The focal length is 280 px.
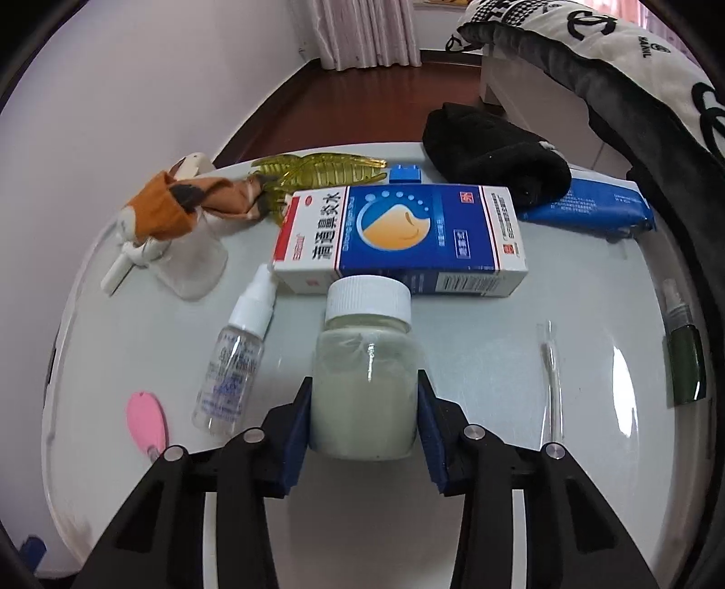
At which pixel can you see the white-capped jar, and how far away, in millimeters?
(365,372), 91 millimeters

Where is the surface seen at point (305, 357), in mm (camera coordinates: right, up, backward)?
(-30, -22, -135)

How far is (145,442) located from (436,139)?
0.274 m

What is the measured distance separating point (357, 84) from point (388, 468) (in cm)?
162.2

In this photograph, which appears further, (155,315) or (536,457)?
(155,315)

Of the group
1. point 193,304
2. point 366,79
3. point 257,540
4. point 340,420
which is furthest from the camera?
point 366,79

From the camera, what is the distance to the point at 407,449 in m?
0.093

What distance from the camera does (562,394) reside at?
4.21 inches

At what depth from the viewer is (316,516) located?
0.338 feet

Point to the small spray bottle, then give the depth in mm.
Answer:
[235,358], 121 mm

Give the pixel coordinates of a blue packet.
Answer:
(594, 210)

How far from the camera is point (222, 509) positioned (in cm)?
4.6

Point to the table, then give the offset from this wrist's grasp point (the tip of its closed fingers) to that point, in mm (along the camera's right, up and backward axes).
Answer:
[498,362], offset (63, 13, 9)

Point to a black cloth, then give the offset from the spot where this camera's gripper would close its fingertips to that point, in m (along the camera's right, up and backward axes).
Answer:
(494, 156), offset (0.069, 0.121, 0.010)

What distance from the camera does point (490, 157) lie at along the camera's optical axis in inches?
4.75

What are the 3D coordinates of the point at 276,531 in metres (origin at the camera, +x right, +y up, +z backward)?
(-0.044, -0.107, -0.100)

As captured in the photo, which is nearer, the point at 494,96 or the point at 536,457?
the point at 536,457

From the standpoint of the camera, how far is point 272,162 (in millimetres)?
164

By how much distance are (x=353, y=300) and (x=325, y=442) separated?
5.3cm

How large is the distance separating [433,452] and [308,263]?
0.299 feet

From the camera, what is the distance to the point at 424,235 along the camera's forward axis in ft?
0.378

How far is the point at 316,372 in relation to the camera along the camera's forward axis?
0.100 metres
